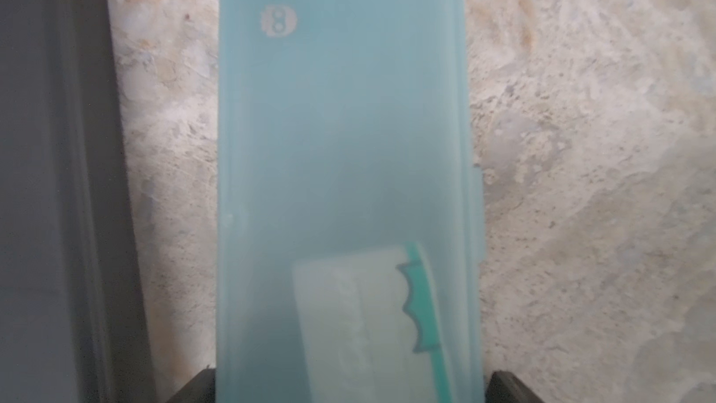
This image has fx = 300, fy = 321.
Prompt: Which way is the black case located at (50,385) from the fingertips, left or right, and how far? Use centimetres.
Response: Approximately 8.3 centimetres to the left.

